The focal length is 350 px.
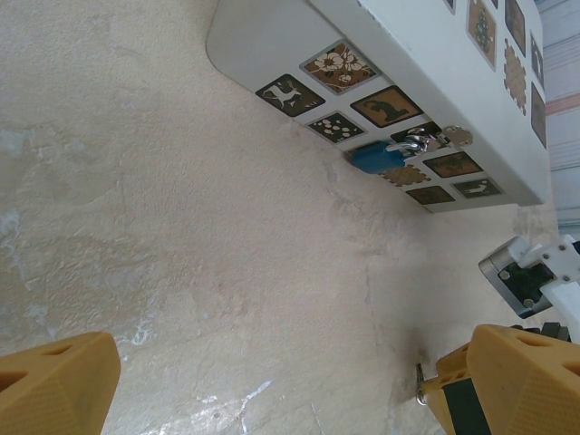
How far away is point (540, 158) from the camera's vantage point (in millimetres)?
250

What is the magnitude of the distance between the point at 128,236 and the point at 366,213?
16.0 cm

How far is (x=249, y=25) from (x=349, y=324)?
6.96 inches

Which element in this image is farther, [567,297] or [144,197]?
[567,297]

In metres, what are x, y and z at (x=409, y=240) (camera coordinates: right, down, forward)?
(0.098, 0.020, 0.281)

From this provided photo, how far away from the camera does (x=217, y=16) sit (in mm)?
174

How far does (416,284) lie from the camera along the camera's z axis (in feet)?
0.921

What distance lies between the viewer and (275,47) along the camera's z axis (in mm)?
157

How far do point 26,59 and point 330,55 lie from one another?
11.8 cm

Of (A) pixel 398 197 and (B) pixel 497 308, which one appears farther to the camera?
(B) pixel 497 308

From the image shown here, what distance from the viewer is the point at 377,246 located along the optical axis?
0.827 ft

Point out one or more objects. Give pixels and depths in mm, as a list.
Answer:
- key (419, 384): 260 mm
- white patterned box (272, 45): 157 mm
- padlock (376, 156): 220 mm

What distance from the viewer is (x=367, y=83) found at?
0.552ft

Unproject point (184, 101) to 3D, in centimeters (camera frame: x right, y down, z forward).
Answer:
(-4.8, -5.4, 16.7)

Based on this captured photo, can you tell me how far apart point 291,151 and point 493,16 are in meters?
0.149

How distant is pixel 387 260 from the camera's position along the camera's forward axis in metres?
0.259

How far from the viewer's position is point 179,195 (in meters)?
0.160

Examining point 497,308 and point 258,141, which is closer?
point 258,141
